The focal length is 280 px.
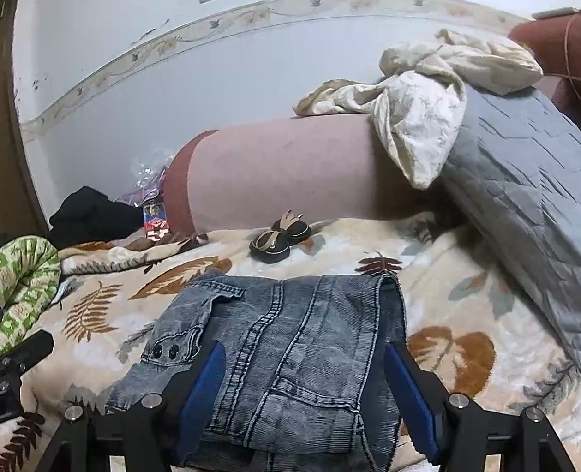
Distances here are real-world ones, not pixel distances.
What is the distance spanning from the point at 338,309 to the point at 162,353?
0.557 ft

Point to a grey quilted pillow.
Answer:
[558,241]

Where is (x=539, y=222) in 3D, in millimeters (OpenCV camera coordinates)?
(274, -26, 223)

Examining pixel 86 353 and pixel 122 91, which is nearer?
pixel 86 353

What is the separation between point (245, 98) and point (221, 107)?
78mm

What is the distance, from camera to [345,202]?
1.716 feet

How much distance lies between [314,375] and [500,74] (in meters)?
0.559

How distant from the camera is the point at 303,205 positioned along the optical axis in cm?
53.8

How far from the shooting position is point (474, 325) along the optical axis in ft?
0.796

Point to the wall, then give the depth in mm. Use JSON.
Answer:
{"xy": [212, 70], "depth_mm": 722}

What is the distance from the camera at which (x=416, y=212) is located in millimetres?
478

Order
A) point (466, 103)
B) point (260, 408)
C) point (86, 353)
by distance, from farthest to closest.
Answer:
point (466, 103), point (86, 353), point (260, 408)

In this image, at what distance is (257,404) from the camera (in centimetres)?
16.3

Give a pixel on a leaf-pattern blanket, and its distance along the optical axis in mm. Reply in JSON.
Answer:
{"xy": [465, 277], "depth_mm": 313}

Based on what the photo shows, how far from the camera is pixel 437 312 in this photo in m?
0.275

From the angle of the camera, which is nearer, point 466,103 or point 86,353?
point 86,353

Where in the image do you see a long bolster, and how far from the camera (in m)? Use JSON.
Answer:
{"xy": [285, 171], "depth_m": 0.541}

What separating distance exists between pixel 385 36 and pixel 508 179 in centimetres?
60.4

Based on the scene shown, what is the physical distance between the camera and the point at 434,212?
16.74 inches

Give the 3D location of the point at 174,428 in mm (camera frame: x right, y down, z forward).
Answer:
(-32, 50, 58)

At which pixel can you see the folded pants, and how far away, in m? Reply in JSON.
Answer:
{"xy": [276, 365], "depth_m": 0.199}

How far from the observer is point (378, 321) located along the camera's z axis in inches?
9.04
